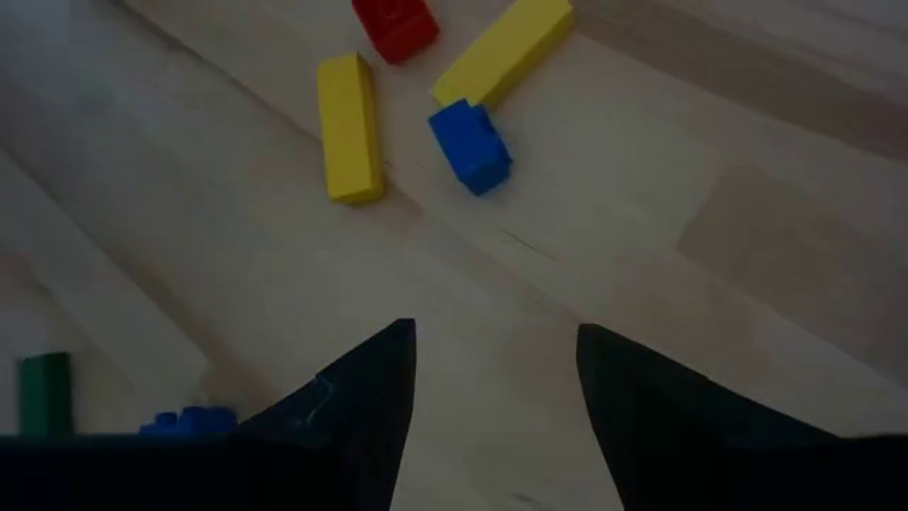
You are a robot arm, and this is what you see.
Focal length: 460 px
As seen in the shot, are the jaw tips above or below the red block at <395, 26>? below
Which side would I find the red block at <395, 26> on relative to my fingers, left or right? left
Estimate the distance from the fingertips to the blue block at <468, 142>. approximately 107 mm
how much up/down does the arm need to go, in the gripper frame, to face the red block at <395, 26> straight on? 83 mm up
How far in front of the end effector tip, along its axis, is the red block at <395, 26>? approximately 150 mm
